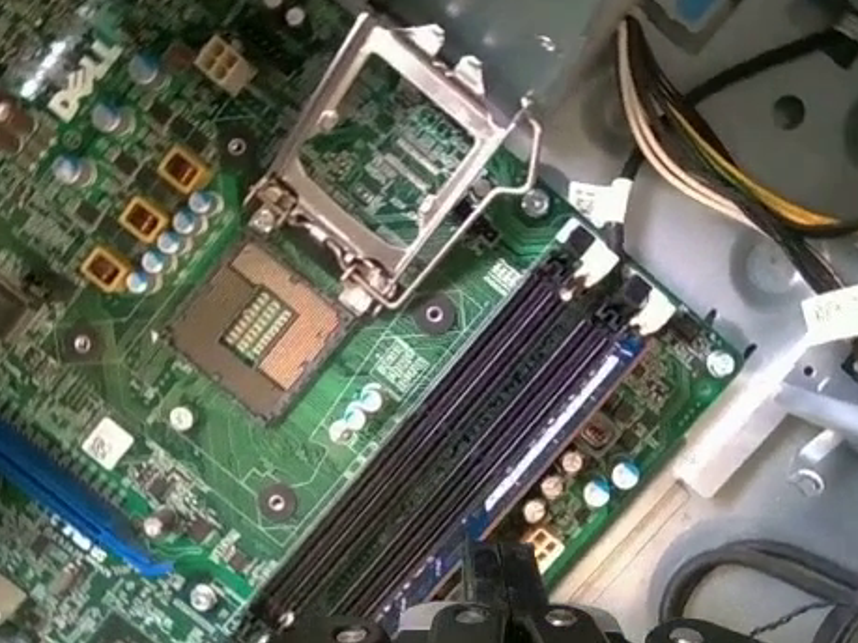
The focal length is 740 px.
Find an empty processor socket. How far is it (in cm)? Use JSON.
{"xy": [268, 314], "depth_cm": 21.8}
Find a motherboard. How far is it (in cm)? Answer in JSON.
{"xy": [219, 197], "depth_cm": 21.4}
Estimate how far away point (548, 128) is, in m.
0.220
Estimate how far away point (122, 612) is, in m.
0.230
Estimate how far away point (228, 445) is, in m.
0.223
